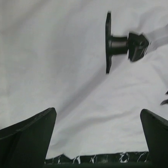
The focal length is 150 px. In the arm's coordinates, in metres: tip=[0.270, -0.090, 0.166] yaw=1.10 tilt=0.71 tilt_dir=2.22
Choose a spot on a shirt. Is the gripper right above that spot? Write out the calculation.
Shirt: at (53, 57)
Going straight down, the gripper lands at: (71, 85)
Offset right in the picture ≈ -0.030 m
Offset up in the picture ≈ 0.053 m
Picture right, in the arm's axes = (cos(yaw), sin(yaw)) = (cos(1.10), sin(1.10)) = (0.454, 0.891)
Picture up, in the arm's axes = (-sin(yaw), cos(yaw)) = (-0.891, 0.454)
Move = offset right · picture right + offset up · picture up = -0.030 · (0.454, 0.891) + 0.053 · (-0.891, 0.454) = (-0.061, -0.003) m
Target = tip + move = (0.270, -0.090) + (-0.061, -0.003) = (0.209, -0.093) m
Distance to move = √((-0.061)² + (-0.003)²) = 0.061 m
Lined up (within 0.02 m)? 0.061 ≥ 0.02, so no
